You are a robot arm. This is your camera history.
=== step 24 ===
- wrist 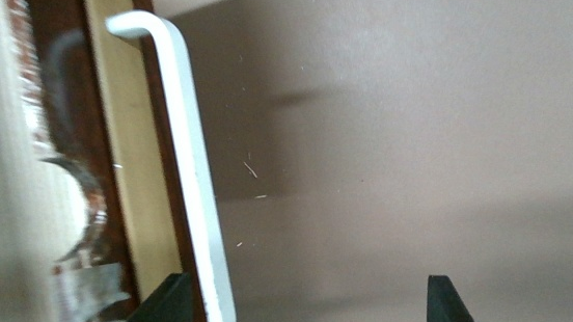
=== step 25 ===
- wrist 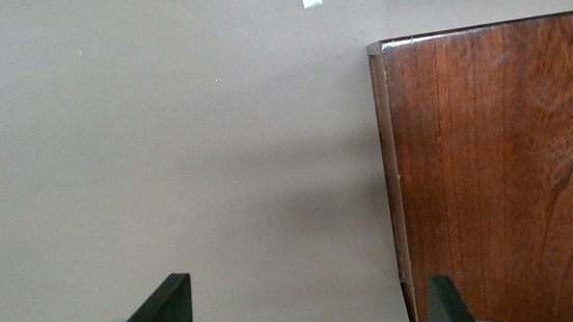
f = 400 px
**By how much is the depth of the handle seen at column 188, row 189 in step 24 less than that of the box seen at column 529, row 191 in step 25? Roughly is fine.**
17 centimetres

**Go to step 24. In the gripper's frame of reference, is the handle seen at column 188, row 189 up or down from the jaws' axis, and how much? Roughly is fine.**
up: 4 centimetres

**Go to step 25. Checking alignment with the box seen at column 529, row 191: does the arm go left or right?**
right

